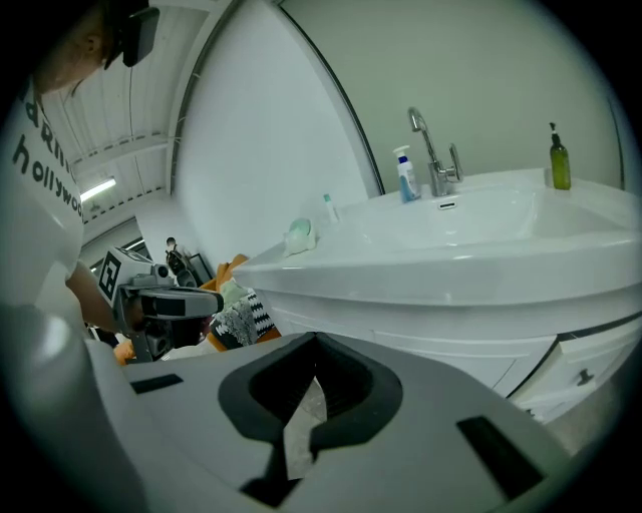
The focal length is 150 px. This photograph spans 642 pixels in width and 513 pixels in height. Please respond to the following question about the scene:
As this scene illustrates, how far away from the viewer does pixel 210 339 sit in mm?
576

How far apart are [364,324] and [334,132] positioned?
65.9cm

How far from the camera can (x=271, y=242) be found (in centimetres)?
105.2

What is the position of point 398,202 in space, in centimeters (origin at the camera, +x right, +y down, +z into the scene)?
(24.9, -17.6, 44.1)

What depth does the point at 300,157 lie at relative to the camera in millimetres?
625

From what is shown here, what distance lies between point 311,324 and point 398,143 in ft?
2.489

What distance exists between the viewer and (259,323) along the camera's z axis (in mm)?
699

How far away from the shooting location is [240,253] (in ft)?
4.766

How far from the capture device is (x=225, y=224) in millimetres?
1383

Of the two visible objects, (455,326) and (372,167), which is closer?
(455,326)

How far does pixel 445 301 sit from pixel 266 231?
107.4 cm

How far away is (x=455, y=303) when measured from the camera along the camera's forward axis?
0.087 metres

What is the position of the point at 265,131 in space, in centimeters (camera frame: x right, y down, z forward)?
(-30.0, -67.4, 64.3)

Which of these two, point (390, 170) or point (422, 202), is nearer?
point (422, 202)

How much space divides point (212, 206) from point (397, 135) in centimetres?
175.3

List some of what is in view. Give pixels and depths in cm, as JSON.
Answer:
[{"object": "faucet", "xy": [431, 151], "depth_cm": 31.6}]

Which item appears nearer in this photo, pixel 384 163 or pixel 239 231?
pixel 384 163

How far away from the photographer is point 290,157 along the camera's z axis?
65.1cm
